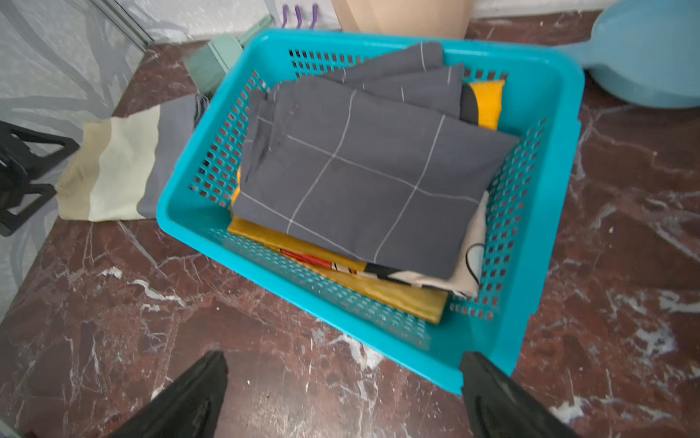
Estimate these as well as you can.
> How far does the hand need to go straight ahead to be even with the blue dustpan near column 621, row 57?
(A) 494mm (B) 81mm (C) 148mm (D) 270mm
D
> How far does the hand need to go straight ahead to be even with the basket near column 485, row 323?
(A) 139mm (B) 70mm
B
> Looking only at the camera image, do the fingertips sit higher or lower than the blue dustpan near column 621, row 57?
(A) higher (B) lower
B
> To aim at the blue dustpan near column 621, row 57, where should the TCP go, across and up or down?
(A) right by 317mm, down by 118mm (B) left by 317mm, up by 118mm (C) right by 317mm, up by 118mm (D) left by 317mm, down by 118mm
C
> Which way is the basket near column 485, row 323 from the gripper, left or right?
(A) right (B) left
A
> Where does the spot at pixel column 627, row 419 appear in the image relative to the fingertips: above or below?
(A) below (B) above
A
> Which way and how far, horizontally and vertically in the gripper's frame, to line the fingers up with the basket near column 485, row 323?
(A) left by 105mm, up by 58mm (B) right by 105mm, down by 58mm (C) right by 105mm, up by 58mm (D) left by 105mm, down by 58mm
B
